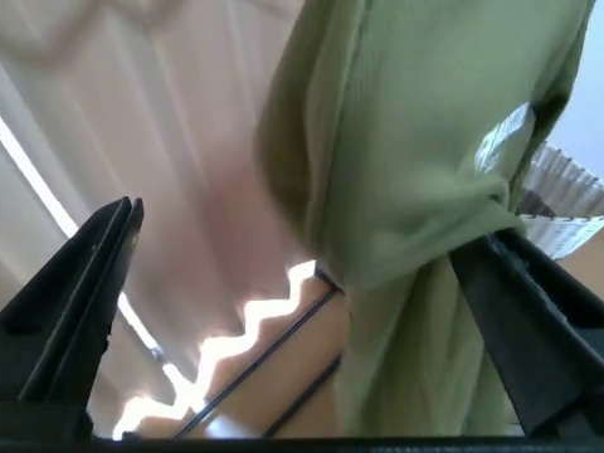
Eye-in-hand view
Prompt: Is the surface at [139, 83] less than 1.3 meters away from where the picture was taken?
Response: Yep.

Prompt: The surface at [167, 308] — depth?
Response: About 0.894 meters.

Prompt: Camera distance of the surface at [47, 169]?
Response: About 0.550 meters.

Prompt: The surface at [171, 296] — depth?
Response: About 0.885 meters.

